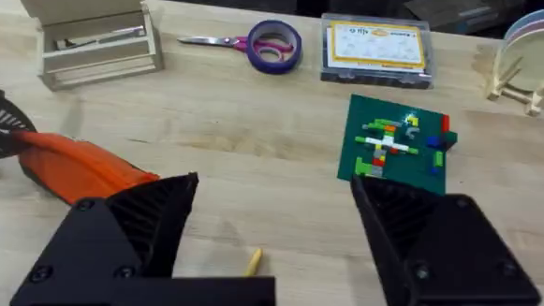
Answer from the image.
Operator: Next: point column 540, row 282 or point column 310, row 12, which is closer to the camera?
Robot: point column 540, row 282
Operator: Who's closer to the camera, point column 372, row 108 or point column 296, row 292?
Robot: point column 296, row 292
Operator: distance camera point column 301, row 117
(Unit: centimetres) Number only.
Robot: 56.3
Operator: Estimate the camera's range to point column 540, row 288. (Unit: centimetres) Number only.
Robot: 45.4
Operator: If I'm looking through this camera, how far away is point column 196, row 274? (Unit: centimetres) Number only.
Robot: 44.9
